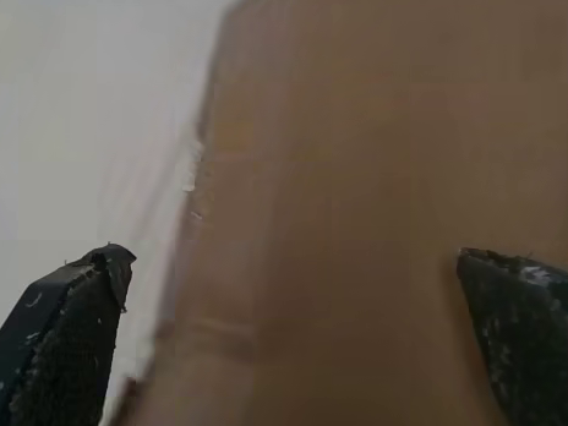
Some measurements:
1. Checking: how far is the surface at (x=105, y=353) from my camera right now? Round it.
3 in
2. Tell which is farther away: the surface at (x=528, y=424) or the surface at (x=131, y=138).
The surface at (x=131, y=138)
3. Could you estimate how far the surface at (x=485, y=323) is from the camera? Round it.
4 in
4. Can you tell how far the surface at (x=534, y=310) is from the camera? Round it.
3 in
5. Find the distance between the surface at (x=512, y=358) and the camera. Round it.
3 in
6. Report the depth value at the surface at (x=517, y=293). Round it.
3 in
